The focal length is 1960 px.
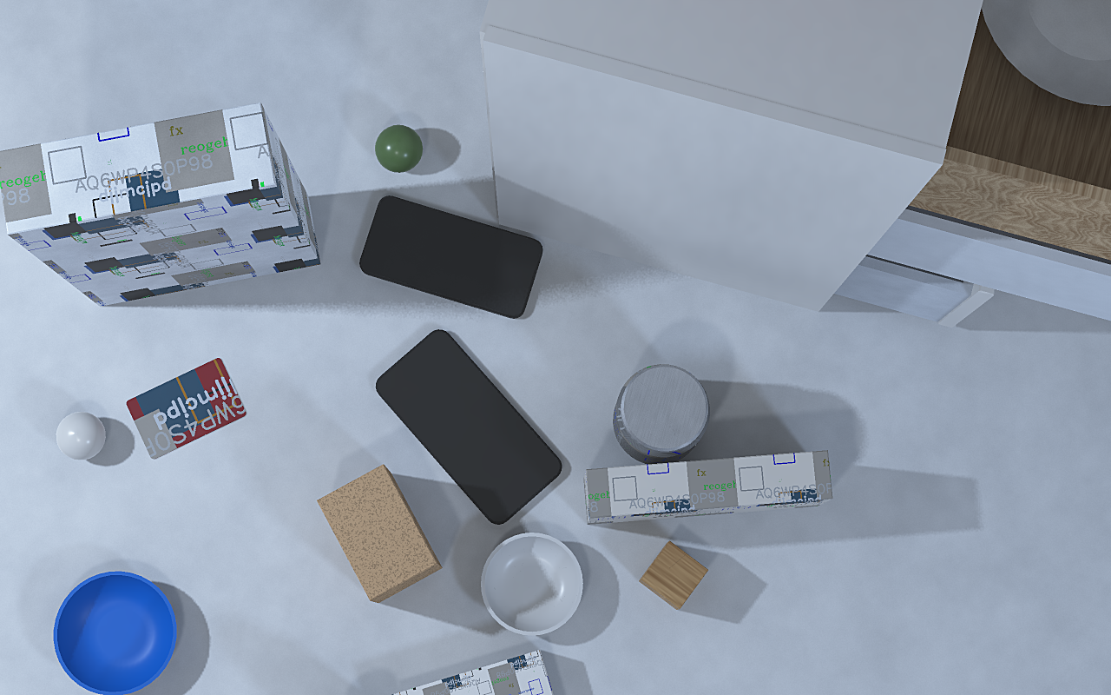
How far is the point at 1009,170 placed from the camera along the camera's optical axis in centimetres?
117.7

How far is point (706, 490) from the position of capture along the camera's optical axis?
59.93 inches

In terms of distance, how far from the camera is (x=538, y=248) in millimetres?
1631

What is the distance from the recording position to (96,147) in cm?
135.3

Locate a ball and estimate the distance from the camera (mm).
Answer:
(398,148), 1611 mm

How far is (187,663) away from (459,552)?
23.7 centimetres

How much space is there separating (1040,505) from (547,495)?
1.331ft

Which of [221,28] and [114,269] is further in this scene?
[221,28]

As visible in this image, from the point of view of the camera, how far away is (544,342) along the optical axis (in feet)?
5.34

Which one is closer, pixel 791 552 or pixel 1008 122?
pixel 1008 122

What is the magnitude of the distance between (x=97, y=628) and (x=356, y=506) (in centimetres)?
24.8

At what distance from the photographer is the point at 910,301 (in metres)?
1.58

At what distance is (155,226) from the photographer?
1.40m

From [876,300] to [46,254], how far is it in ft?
2.17

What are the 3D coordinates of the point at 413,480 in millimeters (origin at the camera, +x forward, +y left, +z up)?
(1609, 117, -109)

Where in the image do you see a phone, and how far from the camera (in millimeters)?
[451, 256], 1629 millimeters

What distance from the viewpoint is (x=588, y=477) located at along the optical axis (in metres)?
1.52

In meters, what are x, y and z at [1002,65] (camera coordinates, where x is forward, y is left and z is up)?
(1.312, -0.300, 0.189)

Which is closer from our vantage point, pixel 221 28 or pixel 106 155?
pixel 106 155
